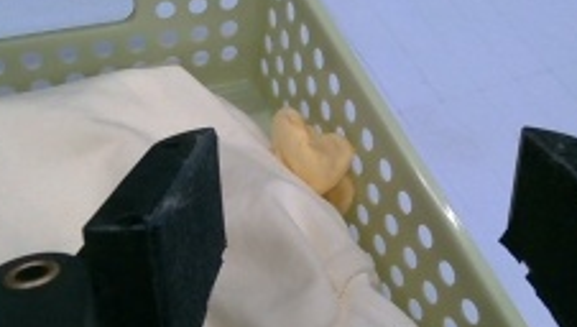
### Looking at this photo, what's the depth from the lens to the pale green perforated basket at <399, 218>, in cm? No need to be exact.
20 cm

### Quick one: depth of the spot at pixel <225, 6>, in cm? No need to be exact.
27 cm

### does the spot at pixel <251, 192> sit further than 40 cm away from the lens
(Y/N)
N

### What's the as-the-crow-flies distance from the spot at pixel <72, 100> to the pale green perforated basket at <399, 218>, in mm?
136 mm

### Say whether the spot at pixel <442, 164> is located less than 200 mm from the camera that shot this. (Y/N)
N

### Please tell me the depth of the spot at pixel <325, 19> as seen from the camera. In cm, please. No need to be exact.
23 cm

